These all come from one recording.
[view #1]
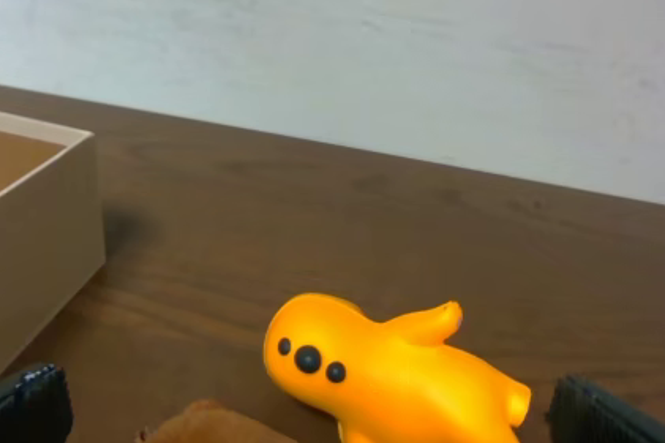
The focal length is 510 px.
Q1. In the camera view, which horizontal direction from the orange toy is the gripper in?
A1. left

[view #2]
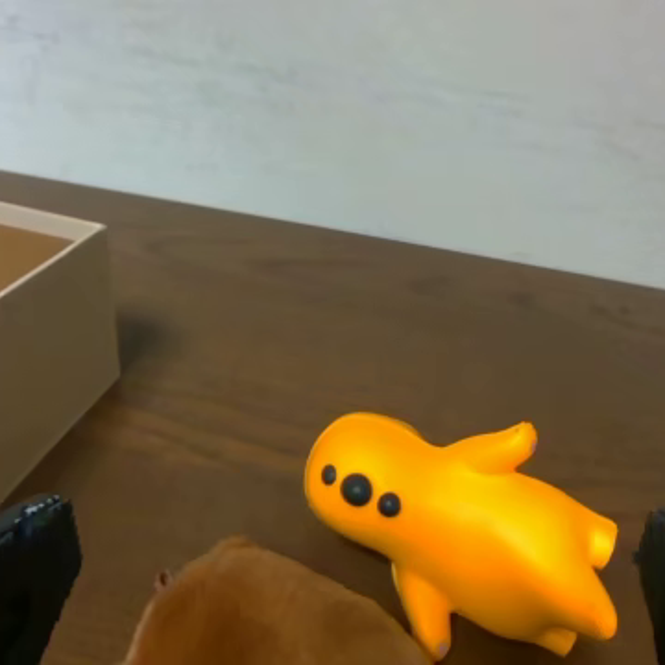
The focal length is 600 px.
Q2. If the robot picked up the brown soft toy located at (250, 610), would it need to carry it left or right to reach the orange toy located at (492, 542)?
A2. right

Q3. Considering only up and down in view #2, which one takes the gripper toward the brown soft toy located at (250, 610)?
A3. down

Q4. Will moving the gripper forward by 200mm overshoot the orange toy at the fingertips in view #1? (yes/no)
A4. yes

